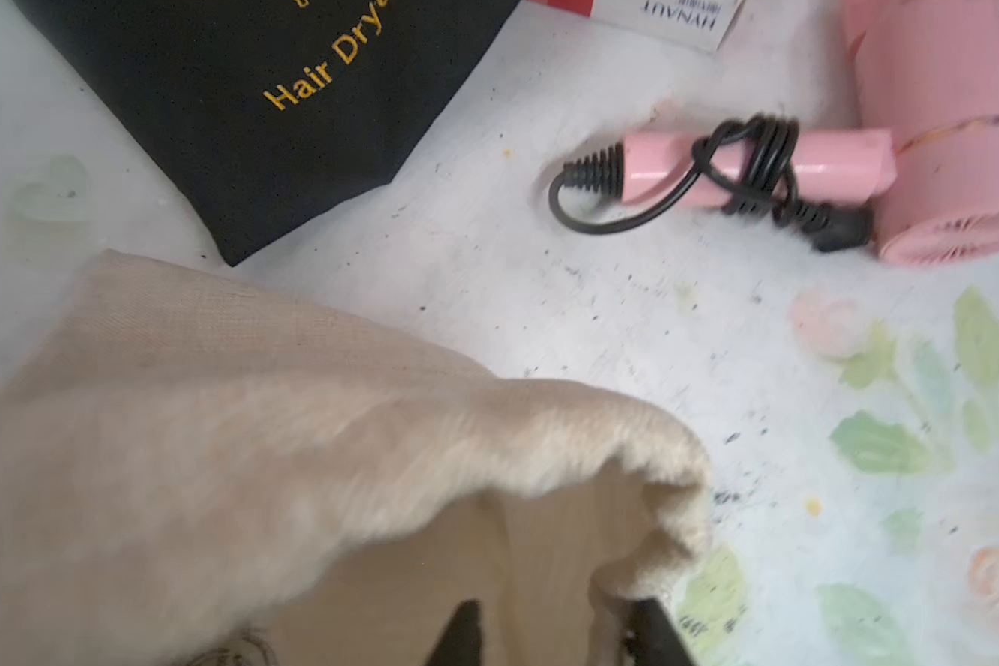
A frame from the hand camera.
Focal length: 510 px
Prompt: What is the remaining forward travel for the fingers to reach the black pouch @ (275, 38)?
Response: around 23.4 cm

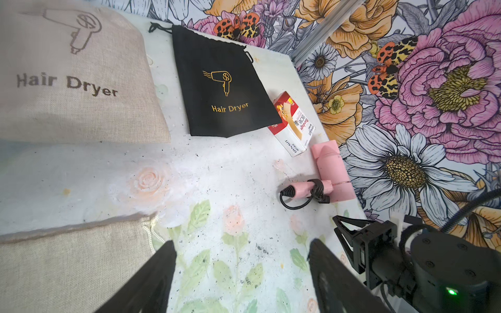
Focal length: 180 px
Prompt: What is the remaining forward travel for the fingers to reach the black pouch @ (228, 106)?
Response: around 33.8 cm

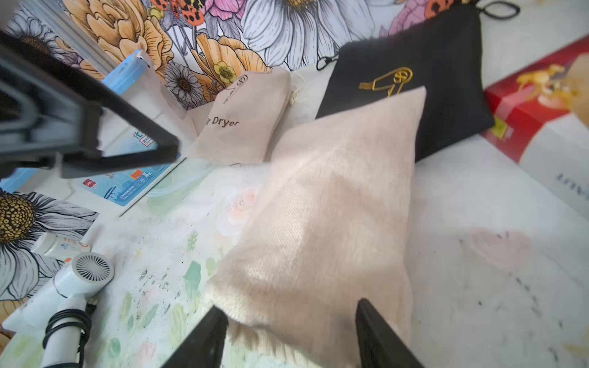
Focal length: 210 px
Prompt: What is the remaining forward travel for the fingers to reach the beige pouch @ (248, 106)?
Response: around 30.6 cm

